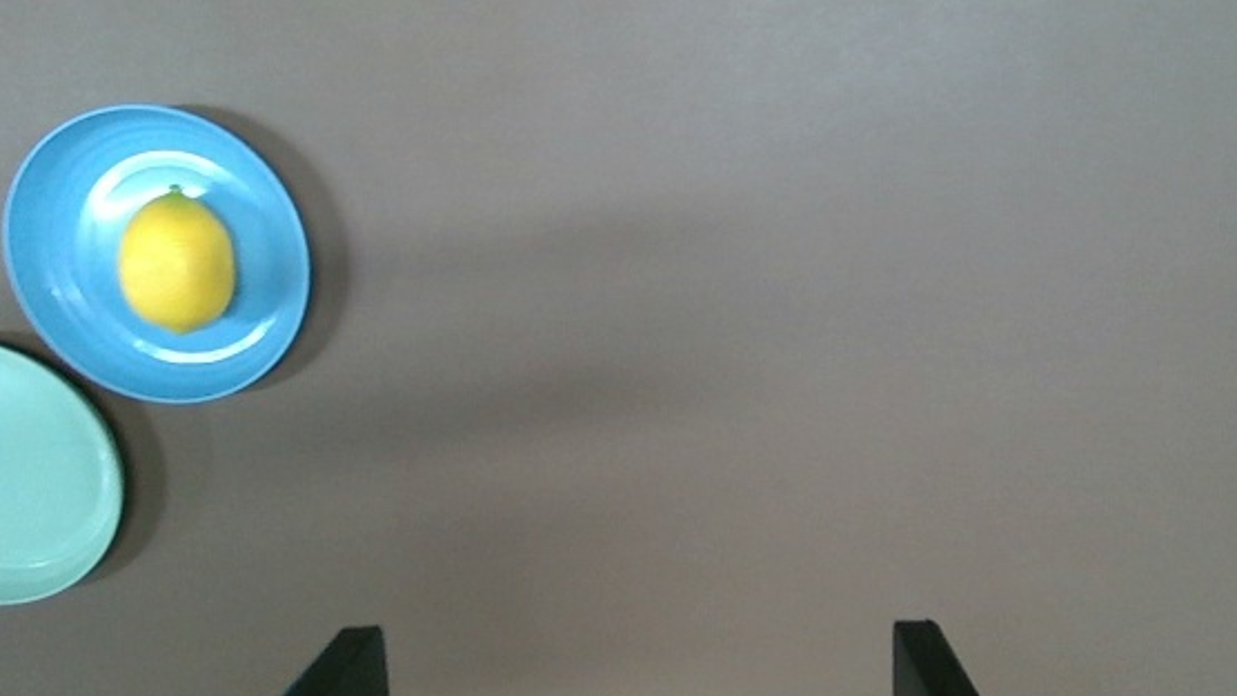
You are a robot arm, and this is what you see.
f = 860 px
The lemon at (176, 250) lies at roughly 20.6 inches from the camera.
The estimated width of the blue plate at (119, 156) is 7.8 inches.
